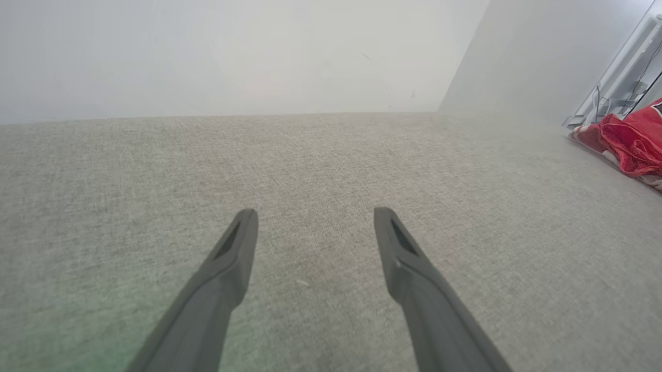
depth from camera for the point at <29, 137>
That's 0.158 meters.
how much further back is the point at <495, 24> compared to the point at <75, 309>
About 0.566 meters further away.
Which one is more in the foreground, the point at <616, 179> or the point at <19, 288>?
The nearer one is the point at <19, 288>.
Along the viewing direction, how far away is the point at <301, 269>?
Roughly 0.124 meters from the viewpoint.
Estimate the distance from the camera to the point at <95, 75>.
Approximately 0.304 meters.
